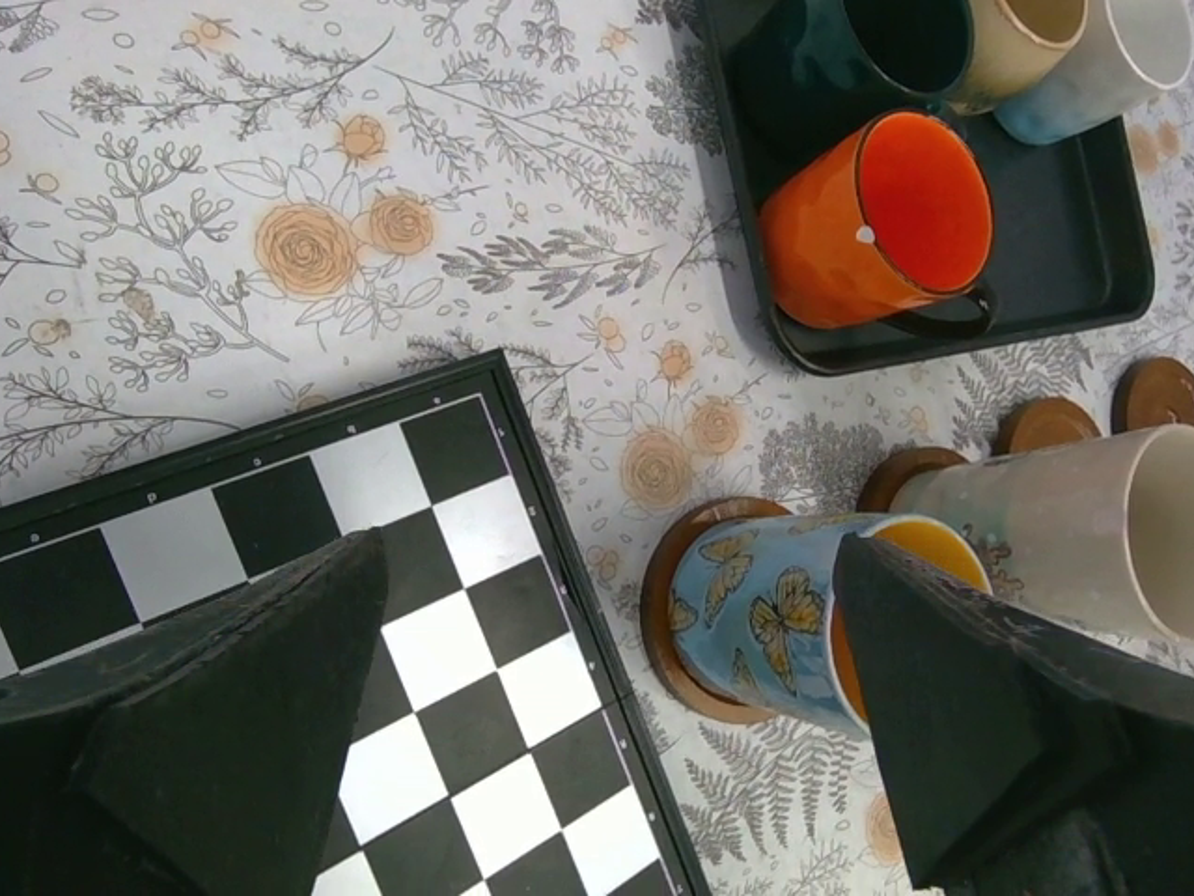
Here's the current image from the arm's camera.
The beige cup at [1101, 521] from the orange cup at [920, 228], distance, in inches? About 6.7 in, straight-line.
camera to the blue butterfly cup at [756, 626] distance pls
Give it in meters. The depth is 0.305 m.
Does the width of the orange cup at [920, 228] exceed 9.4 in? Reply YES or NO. NO
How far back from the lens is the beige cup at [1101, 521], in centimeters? I'd say 32.0 cm.
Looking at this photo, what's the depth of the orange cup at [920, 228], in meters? That's 0.405 m.
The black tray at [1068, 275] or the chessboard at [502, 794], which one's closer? That would be the chessboard.
